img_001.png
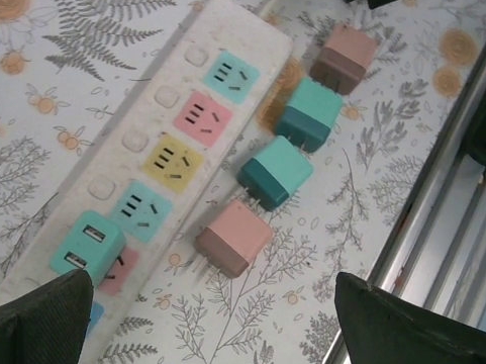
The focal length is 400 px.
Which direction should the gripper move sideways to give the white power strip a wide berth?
Right
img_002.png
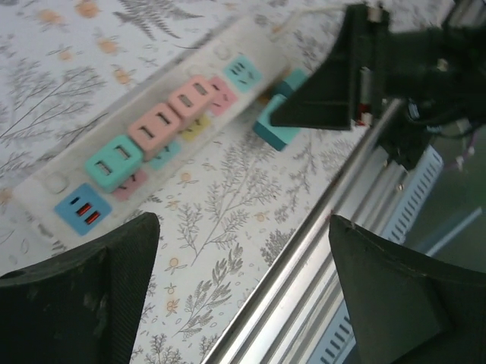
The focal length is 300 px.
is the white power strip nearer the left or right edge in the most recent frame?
Left
